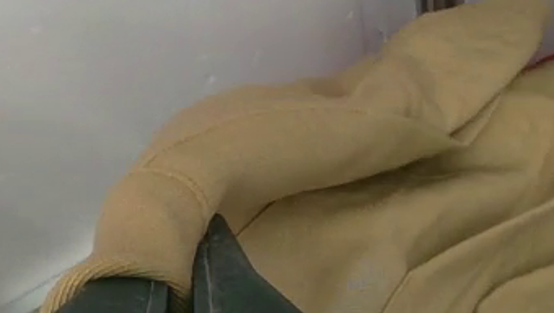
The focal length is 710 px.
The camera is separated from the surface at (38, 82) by 47.9 centimetres.
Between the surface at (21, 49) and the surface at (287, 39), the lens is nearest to the surface at (21, 49).
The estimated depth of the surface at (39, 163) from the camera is 53.7 centimetres.
